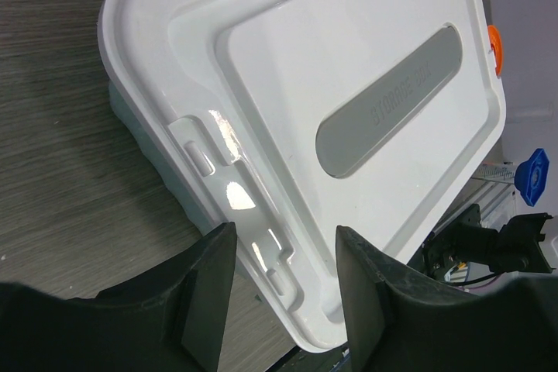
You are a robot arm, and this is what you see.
Question: distance from fingertips to the blue hexagonal cap located at 530,178? Answer in a sentence.
Answer: The gap is 11.8 in.

Question: how far to the white lid located at 240,75 from the fingertips
Tell me briefly.
Answer: Estimated at 2.7 in.

